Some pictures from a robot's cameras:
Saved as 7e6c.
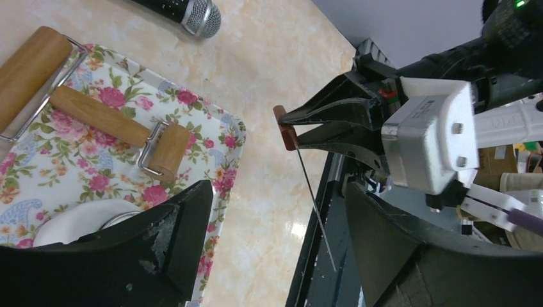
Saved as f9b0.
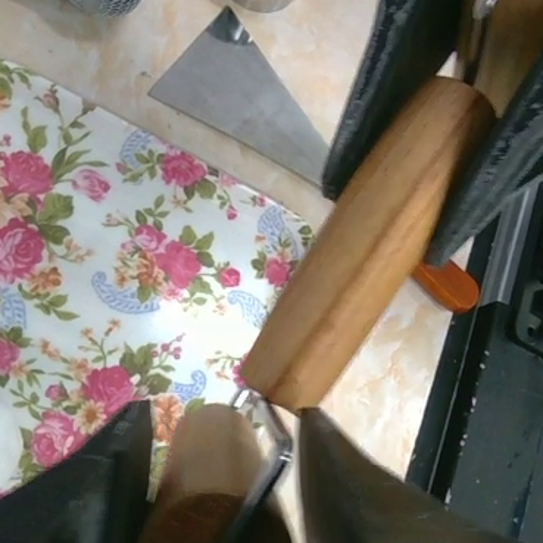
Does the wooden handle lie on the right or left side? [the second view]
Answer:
Right
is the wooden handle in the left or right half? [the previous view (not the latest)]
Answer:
Left
